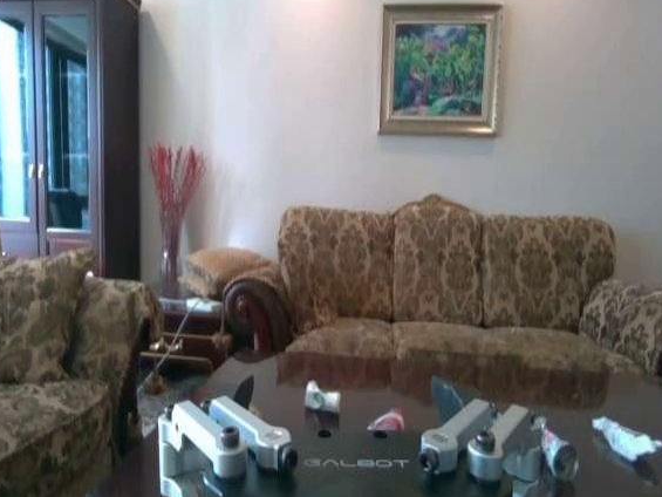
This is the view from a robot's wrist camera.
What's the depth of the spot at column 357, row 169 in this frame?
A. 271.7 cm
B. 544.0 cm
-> A. 271.7 cm
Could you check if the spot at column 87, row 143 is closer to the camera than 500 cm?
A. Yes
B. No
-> A. Yes
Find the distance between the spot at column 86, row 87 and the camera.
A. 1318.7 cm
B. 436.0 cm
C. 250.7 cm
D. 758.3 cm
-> C. 250.7 cm
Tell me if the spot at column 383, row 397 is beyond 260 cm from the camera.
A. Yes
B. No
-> B. No
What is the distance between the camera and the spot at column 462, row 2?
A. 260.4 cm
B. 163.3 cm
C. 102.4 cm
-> A. 260.4 cm
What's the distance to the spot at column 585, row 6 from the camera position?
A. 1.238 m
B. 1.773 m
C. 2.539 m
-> C. 2.539 m
